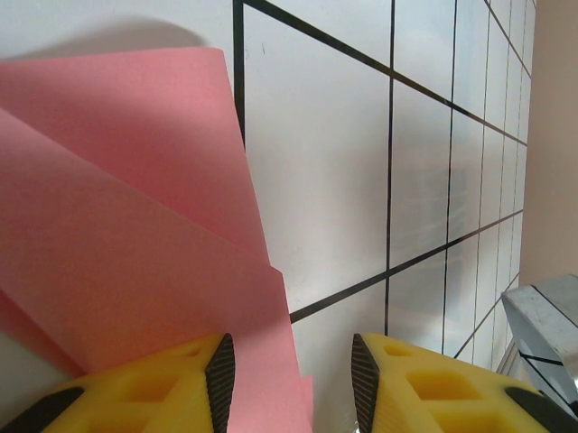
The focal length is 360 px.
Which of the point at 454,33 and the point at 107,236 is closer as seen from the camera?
the point at 107,236

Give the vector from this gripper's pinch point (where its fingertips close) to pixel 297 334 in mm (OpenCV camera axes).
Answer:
(2, 7, 35)

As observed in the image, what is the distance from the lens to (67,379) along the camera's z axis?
69 mm

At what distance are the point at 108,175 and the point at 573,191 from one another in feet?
2.302

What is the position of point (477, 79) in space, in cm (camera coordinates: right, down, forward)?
(16.0, -11.7, 29.8)

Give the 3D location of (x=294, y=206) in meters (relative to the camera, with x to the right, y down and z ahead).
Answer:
(0.003, -0.004, 0.123)

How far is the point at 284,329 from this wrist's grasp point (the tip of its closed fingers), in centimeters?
1.9

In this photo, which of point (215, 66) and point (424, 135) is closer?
point (215, 66)

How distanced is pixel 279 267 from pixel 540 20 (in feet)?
2.275

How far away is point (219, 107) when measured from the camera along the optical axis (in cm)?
9.5

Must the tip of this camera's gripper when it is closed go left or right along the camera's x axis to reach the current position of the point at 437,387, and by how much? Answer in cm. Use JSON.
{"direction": "right", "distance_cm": 2.9}

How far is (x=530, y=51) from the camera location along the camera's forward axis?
51.2 cm

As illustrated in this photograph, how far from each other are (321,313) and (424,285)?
0.376 feet

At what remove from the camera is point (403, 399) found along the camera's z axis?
0.199 feet

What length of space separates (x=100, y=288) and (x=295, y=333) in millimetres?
75

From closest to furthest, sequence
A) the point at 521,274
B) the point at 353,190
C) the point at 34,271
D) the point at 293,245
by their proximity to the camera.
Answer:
the point at 34,271, the point at 293,245, the point at 353,190, the point at 521,274

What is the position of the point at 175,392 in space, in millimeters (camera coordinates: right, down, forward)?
(-20, 31, 63)

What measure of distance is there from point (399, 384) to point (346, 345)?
0.310ft

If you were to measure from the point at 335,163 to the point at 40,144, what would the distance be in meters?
0.099

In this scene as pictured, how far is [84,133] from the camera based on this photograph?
70 mm

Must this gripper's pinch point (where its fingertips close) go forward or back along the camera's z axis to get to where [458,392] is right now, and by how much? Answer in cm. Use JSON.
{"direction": "back", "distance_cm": 2.6}

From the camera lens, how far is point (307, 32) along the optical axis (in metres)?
0.122

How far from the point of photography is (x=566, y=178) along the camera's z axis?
0.570 metres

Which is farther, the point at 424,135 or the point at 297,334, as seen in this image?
the point at 424,135

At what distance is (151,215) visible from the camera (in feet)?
0.254

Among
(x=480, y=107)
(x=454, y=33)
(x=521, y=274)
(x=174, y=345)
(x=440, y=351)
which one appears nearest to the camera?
(x=174, y=345)

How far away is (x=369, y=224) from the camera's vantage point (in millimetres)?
165
